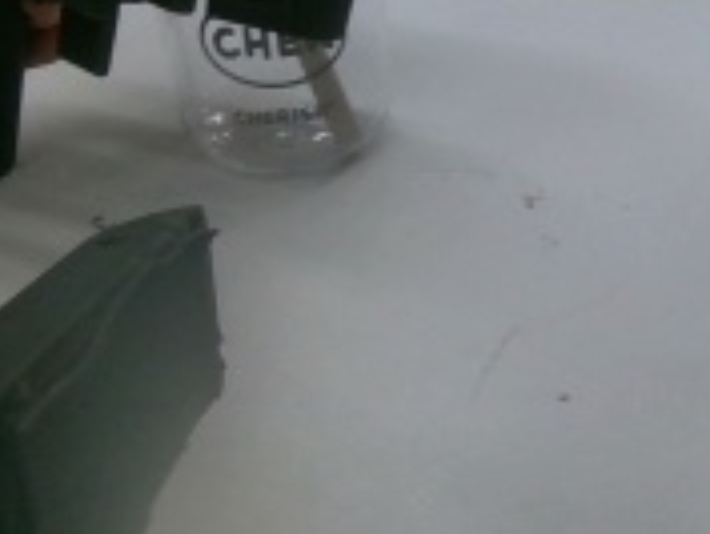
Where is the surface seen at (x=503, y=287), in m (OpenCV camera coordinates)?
(0.041, 0.005, 0.235)

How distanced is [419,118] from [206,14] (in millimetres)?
96

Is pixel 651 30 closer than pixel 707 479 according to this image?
No

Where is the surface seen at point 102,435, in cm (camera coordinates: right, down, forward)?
(-1.9, 1.3, 7.5)

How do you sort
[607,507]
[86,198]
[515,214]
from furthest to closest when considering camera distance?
[86,198] > [515,214] > [607,507]

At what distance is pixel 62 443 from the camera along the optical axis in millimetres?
70

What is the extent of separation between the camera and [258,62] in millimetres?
262

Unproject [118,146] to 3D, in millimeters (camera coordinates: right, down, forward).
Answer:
(-82, -43, 326)

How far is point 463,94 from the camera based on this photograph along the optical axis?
338 mm

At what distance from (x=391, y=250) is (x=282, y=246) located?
0.104 feet

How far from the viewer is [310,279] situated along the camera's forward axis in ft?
0.815

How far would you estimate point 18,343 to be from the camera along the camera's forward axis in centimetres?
7.2

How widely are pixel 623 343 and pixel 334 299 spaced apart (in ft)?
0.253

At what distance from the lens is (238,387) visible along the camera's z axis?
0.709ft

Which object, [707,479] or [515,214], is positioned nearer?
[707,479]

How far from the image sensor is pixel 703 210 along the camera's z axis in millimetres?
254

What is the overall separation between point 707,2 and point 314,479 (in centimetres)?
32.9

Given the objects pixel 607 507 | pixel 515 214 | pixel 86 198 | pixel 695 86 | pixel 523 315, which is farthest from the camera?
pixel 695 86

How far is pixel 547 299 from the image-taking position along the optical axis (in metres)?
0.229

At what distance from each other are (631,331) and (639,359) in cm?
1.1

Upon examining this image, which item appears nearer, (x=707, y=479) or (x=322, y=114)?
(x=707, y=479)

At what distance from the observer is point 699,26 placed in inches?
14.82

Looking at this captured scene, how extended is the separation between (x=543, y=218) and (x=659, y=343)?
63 millimetres
